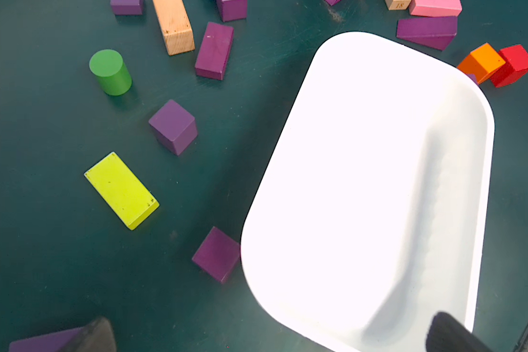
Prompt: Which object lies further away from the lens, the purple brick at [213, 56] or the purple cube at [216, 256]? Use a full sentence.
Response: Of the purple brick at [213, 56] and the purple cube at [216, 256], the one farther from the camera is the purple brick.

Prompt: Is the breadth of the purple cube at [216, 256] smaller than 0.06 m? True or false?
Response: true

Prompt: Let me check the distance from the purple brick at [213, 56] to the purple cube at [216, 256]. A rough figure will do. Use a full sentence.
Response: Measured point to point, the purple brick at [213, 56] and the purple cube at [216, 256] are 0.18 m apart.

